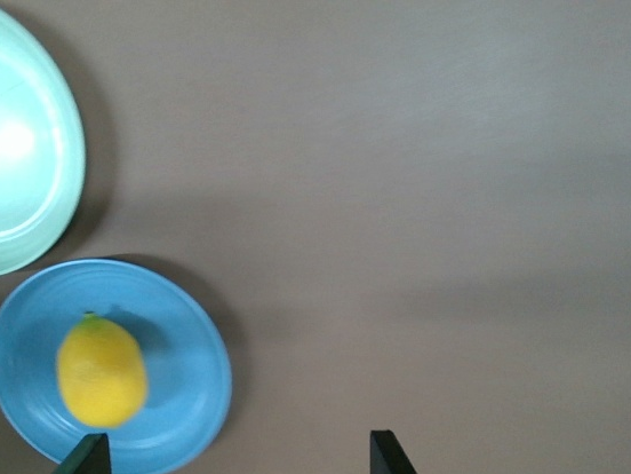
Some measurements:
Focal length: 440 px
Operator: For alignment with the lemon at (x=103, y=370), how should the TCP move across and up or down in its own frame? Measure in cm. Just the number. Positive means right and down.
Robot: (-10.7, 2.5)
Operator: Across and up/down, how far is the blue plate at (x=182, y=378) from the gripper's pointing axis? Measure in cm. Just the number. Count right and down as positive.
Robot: (-6.0, 4.7)
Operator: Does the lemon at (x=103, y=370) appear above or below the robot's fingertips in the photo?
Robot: above
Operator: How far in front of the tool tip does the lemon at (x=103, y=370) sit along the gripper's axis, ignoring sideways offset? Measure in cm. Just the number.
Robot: 15.1
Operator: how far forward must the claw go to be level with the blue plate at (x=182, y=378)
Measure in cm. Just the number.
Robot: 19.7
